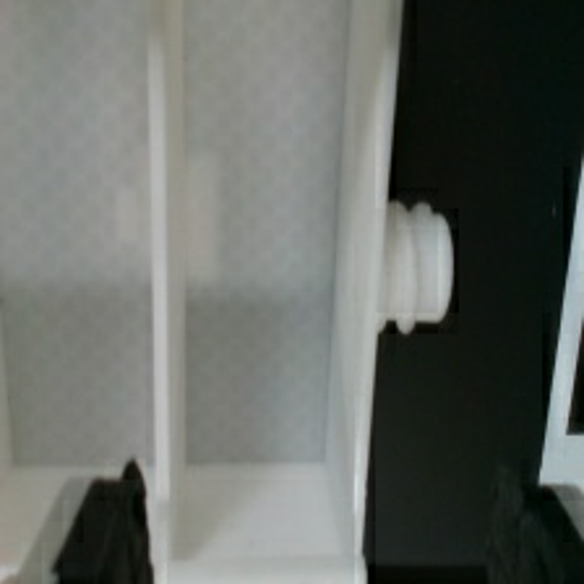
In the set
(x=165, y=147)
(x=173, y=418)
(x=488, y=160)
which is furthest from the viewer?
(x=488, y=160)

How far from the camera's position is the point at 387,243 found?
0.423 ft

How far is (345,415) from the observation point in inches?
5.75

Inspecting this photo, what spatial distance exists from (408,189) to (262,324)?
65 millimetres

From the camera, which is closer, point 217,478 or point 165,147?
point 165,147

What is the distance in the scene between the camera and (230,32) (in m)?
0.146

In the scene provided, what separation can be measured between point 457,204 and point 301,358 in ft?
0.237

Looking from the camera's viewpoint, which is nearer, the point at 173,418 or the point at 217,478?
the point at 173,418

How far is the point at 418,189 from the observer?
0.537ft

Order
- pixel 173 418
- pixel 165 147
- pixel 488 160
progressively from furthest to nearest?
pixel 488 160
pixel 173 418
pixel 165 147

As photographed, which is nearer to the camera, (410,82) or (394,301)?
(394,301)

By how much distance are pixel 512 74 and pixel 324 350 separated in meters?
0.095

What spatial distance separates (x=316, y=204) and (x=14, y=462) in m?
0.130

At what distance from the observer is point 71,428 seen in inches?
6.34

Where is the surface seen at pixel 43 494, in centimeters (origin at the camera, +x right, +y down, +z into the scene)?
(-9.5, 4.3, 15.4)

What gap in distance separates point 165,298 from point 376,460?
4.16 inches

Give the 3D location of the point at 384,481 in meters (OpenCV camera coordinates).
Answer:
(0.040, 0.049, 0.184)

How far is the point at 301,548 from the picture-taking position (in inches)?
5.71

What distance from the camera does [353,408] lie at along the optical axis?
135 millimetres

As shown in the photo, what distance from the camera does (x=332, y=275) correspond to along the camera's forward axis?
6.50 inches

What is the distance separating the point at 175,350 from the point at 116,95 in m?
0.055

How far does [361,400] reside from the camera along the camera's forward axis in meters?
0.128

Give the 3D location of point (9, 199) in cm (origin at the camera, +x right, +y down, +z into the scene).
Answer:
(-10.1, -1.7, 14.5)
